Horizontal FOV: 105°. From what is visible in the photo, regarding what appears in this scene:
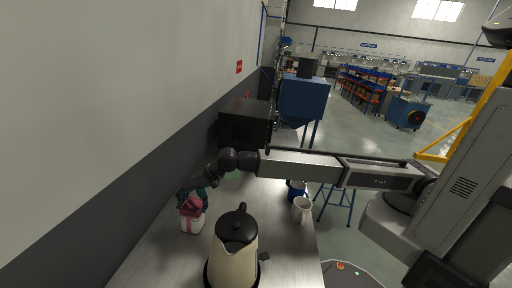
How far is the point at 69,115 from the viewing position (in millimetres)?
398

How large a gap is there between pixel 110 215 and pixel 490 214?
101.8 cm

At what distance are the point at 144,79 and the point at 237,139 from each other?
755 millimetres

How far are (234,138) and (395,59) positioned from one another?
57.365ft

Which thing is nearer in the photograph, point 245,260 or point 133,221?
point 245,260

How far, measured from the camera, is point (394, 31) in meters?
13.556

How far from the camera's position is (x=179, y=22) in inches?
29.70

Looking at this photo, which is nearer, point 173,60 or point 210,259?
point 210,259

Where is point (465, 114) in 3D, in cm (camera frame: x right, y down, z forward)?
(874.5, -123.1, 828.9)

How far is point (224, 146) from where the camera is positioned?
1.344 meters

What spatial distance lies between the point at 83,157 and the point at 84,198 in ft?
0.326

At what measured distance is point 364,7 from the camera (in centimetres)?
1319.2

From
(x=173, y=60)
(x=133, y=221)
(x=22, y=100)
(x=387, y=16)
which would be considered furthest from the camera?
(x=387, y=16)

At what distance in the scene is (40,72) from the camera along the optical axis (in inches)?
13.33

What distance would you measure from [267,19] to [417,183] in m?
4.069

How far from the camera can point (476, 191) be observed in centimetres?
52.6

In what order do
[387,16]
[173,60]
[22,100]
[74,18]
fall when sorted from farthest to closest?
[387,16], [173,60], [74,18], [22,100]

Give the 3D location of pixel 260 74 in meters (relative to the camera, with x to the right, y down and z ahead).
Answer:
(0.098, -1.513, 4.322)

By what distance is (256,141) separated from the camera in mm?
1300

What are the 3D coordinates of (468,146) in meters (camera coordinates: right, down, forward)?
(0.559, 0.007, 0.523)

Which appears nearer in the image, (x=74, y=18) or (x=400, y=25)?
(x=74, y=18)

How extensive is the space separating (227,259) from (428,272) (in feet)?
2.099

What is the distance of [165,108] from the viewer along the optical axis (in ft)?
2.459
